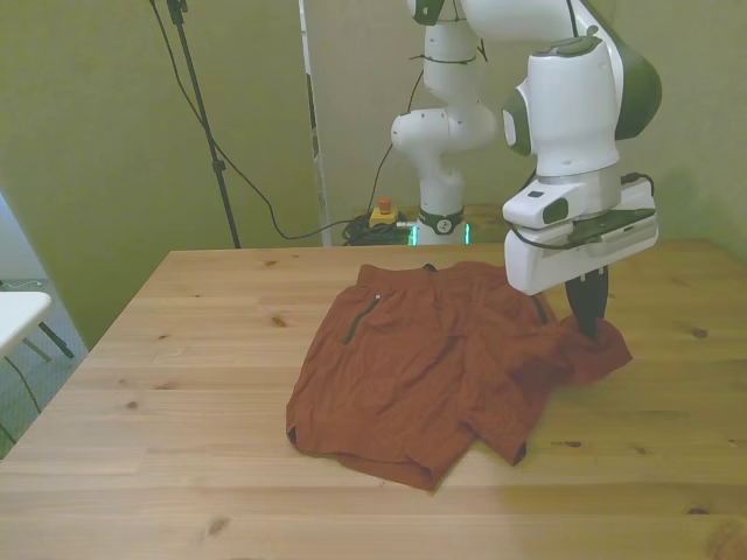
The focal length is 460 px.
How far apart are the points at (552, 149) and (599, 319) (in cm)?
22.6
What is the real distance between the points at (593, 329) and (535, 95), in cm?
29.4
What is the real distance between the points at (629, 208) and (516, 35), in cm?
31.2
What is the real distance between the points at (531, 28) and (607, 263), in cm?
35.2
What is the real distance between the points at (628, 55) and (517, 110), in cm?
15.4
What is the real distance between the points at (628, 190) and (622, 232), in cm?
5.1
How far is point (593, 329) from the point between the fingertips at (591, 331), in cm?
1.6
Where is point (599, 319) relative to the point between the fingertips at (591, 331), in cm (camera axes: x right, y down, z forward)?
0.2, -1.8, -1.7
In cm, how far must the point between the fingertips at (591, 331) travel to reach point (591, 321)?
2.7
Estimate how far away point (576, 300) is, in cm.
56.9
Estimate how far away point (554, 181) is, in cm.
49.9
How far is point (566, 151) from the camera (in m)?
0.481
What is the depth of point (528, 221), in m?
0.493
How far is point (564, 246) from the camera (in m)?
0.525
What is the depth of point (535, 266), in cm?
51.6
